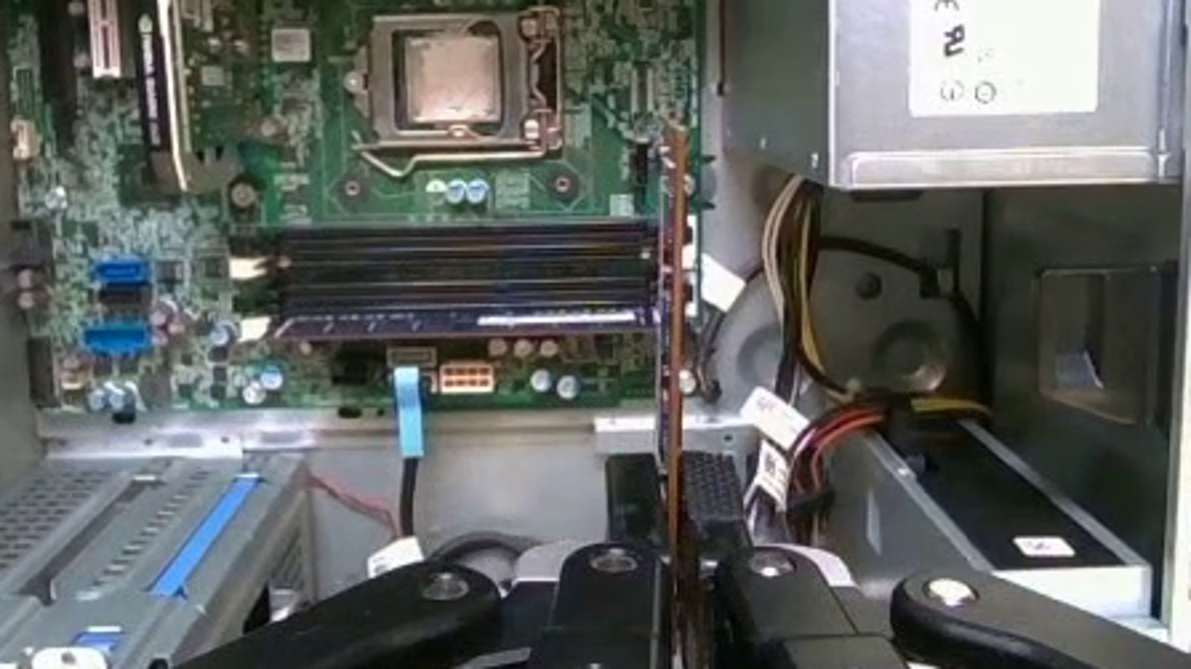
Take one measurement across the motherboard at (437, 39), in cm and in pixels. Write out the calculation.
Real size: about 24.4 cm
Edges: (10, 49), (700, 33)
Size in the image = sqrt((700 - 10)^2 + (49 - 33)^2) = 690 px
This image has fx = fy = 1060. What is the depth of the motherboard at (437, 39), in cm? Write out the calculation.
Distance = focal length * real size / size in the image = 1060 * 24.4 / 690 = 37.5 cm
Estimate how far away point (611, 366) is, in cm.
38.8
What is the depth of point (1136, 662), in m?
0.095
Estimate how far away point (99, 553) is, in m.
0.313
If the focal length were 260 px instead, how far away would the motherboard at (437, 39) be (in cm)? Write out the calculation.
Distance = focal length * real size / size in the image = 260 * 24.4 / 690 = 9.2 cm
